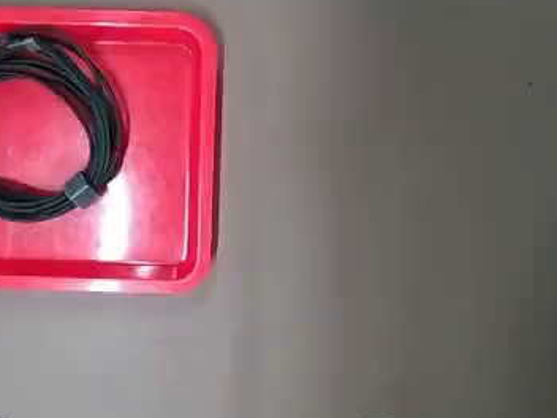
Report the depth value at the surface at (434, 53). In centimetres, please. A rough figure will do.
approximately 61 centimetres
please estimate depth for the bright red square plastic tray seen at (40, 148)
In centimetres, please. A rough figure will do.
approximately 59 centimetres
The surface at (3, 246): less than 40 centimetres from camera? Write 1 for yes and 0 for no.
0
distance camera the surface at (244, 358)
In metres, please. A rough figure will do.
approximately 0.63 metres
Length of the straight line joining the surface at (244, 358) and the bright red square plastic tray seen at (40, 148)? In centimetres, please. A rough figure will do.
approximately 30 centimetres
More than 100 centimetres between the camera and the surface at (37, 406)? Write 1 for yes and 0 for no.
0
